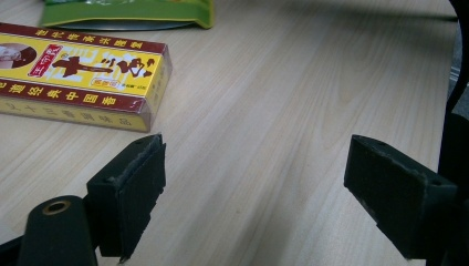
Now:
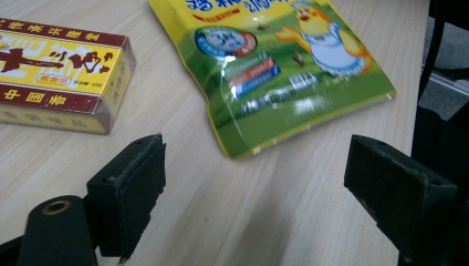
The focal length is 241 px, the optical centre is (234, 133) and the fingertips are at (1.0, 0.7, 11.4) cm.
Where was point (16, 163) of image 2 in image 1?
[72, 156]
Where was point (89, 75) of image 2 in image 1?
[134, 79]
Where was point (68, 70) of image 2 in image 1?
[116, 74]
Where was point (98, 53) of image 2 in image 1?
[142, 59]
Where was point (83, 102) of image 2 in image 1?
[130, 103]
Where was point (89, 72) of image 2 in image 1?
[134, 76]
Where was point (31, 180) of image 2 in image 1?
[85, 171]
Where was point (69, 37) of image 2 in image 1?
[116, 45]
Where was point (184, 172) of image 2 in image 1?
[217, 167]
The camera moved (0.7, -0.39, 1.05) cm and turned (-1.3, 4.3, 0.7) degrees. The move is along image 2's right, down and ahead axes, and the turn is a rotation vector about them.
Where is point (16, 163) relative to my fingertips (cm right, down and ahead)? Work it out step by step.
Same point in image 1: (72, 156)
Lens distortion: small
Corrected for the turn = (72, 156) rotated by (1.3, -4.3, -0.7) degrees = (45, 154)
Parallax in x = 45 - 16 = 29 px
Pixels from centre = 45 - 234 = -189 px
Depth = (focal length * move right - pixels from centre * move ahead) / parallax = (241 * 0.7 - (-189) * 1.05) / 29 = (168.7 - (-198.45)) / 29 = 367.15 / 29 = 12.7 cm
Right of the camera: about -11.7 cm
Down from the camera: about 1.6 cm
Offset = (right, down, depth) - fingertips = (-11.7, 1.6, 12.7) - (1.0, 0.7, 11.4) = (-12.7, 0.9, 1.3) cm
Between the fingers? no
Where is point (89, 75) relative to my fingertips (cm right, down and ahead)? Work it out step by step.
Same point in image 1: (134, 79)
Lens distortion: small
Corrected for the turn = (134, 79) rotated by (1.3, -4.3, -0.7) degrees = (111, 73)
Parallax in x = 111 - 89 = 22 px
Pixels from centre = 111 - 234 = -123 px
Depth = (focal length * move right - pixels from centre * move ahead) / parallax = (241 * 0.7 - (-123) * 1.05) / 22 = (168.7 - (-129.15)) / 22 = 297.85 / 22 = 13.5 cm
Right of the camera = (x - centre x) * depth / focal length = (89 - 234) * 13.5 / 241 = -8.1 cm
Down from the camera = (y - centre y) * depth / focal length = (75 - 133) * 13.5 / 241 = -3.2 cm
Offset = (right, down, depth) - fingertips = (-8.1, -3.2, 13.5) - (1.0, 0.7, 11.4) = (-9.1, -3.9, 2.1) cm
Between the fingers? no
